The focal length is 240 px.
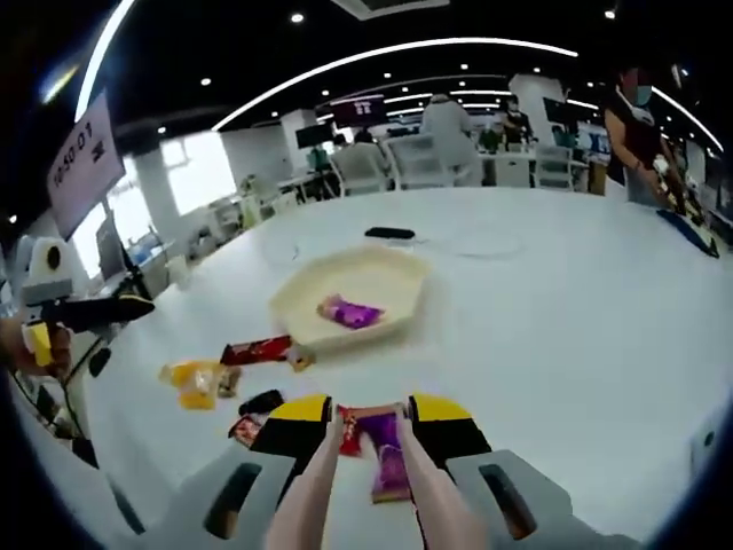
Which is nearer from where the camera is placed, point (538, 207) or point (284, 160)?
point (538, 207)

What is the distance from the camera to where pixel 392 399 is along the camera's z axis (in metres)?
0.194

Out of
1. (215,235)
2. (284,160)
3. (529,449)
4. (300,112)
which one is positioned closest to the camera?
(529,449)

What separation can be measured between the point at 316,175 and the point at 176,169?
2.980 metres

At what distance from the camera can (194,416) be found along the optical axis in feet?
0.633

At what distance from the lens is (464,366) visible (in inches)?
8.13

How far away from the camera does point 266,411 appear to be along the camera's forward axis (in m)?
0.195

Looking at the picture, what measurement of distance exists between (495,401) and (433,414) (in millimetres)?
122

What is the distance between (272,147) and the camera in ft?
16.420

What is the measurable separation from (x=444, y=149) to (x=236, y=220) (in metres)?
3.794

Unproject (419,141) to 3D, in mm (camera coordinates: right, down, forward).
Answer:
(336, -979, 1431)

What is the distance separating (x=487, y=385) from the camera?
0.181 meters

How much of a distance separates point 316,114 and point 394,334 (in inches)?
256.58

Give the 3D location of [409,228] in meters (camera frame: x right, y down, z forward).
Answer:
(0.088, -0.126, 0.534)

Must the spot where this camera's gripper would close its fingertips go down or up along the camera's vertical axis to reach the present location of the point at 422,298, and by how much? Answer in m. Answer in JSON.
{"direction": "up", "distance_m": 0.037}

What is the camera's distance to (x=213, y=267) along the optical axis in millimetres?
624

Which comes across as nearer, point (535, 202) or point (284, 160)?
point (535, 202)

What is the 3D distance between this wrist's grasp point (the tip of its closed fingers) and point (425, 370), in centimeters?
9.8

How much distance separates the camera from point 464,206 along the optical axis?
24.20 inches

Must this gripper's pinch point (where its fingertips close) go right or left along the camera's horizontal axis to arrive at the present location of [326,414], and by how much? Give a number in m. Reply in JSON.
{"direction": "left", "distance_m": 0.028}

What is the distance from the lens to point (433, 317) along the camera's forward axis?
272 mm

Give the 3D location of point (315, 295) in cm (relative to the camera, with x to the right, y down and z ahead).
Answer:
(-8.2, 1.6, 35.6)

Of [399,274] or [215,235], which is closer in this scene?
[399,274]

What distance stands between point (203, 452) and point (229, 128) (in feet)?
20.086

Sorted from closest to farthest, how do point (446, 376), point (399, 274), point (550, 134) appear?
point (446, 376)
point (399, 274)
point (550, 134)

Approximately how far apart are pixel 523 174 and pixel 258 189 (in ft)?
11.999

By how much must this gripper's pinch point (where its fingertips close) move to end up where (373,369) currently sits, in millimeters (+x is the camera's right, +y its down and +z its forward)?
(-8, 28, 100)
